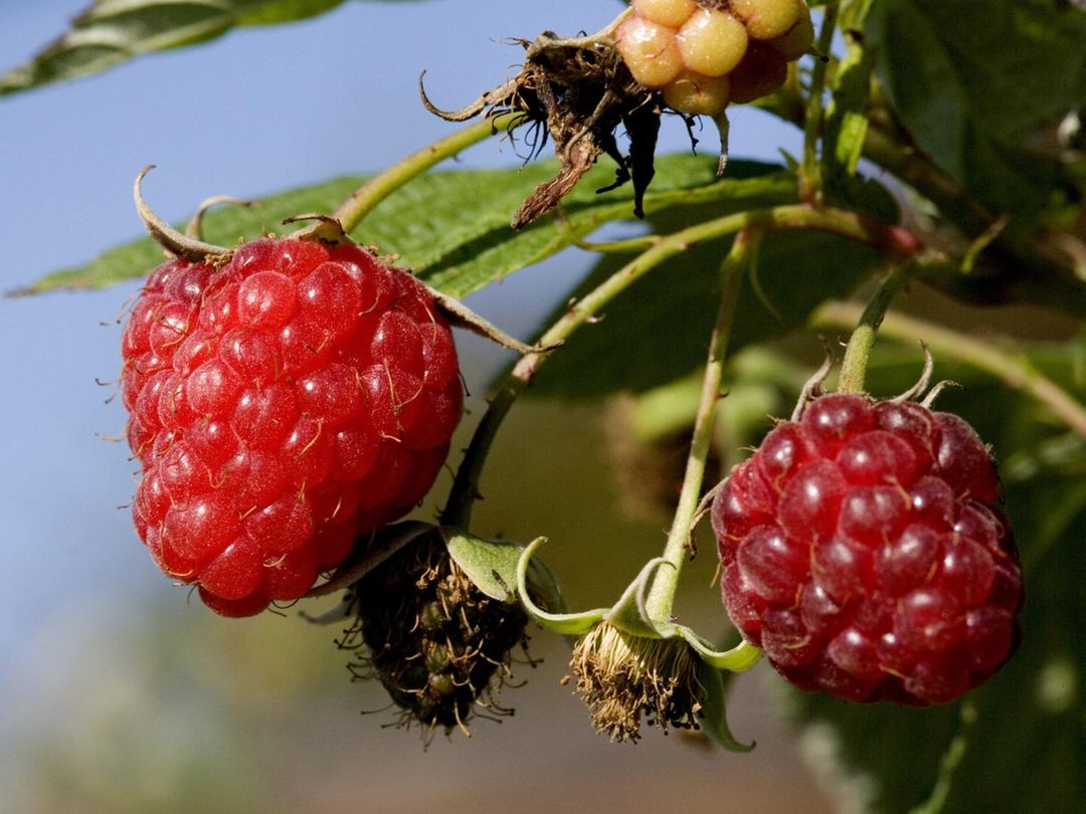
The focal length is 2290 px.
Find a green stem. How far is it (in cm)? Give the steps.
Location: (621, 282)
Opposite edges: (443, 509), (856, 213)
Size in pixels = √((856 - 443)² + (509 - 213)²) = 508 px
True size ≈ 2.9 cm
Depth = focal length · true size / size in pixels = 2290 · 2.9 / 508 = 13.1 cm
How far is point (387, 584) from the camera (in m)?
0.123
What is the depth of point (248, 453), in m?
0.118
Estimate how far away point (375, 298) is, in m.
0.120
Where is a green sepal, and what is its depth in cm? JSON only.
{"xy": [503, 568], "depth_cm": 12.1}
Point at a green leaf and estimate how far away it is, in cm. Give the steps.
Location: (455, 219)
Opposite edges: (20, 294), (790, 184)
Size in pixels = √((790 - 20)² + (294 - 184)²) = 778 px
True size ≈ 4.8 cm
Depth = focal length · true size / size in pixels = 2290 · 4.8 / 778 = 14.1 cm
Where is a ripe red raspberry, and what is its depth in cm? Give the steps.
Location: (282, 413)
Opposite edges: (188, 581), (368, 253)
Size in pixels = √((368 - 188)² + (581 - 253)²) = 374 px
True size ≈ 1.9 cm
Depth = focal length · true size / size in pixels = 2290 · 1.9 / 374 = 11.6 cm
